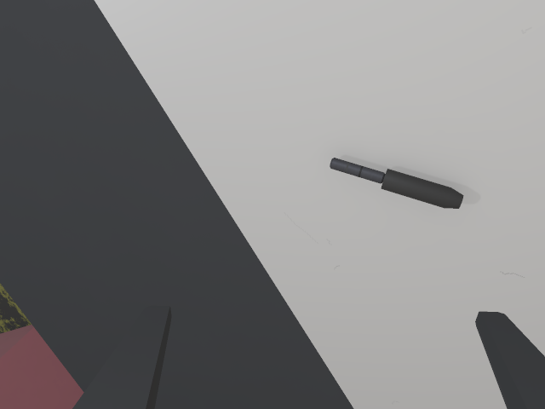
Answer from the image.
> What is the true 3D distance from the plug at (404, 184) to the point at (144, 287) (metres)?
around 0.219 m
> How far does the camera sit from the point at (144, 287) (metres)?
around 0.396 m
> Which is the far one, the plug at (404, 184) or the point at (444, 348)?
the point at (444, 348)
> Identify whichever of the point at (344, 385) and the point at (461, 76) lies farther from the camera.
the point at (344, 385)
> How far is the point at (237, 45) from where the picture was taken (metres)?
around 0.281 m
